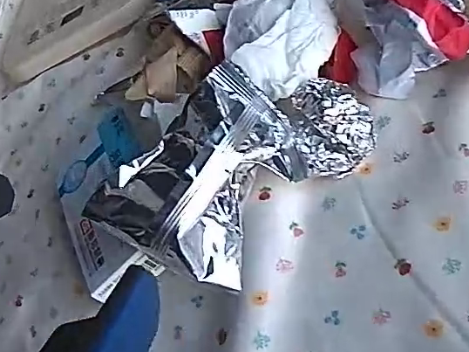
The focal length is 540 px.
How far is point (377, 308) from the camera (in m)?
0.22
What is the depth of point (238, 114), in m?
0.24
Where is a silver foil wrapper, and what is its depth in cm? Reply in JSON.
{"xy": [176, 203], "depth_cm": 21.5}
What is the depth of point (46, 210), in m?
0.33
